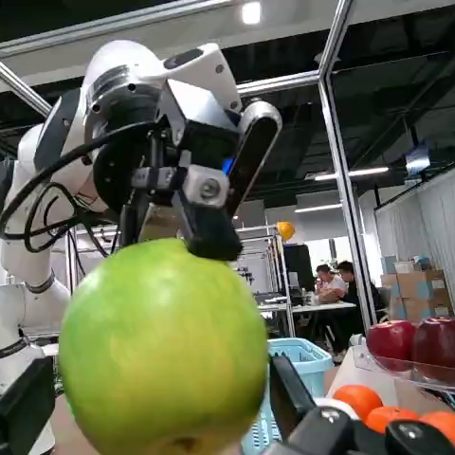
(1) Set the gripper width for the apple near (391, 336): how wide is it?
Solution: 6.9 cm.
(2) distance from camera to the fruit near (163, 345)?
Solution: 10.6 cm.
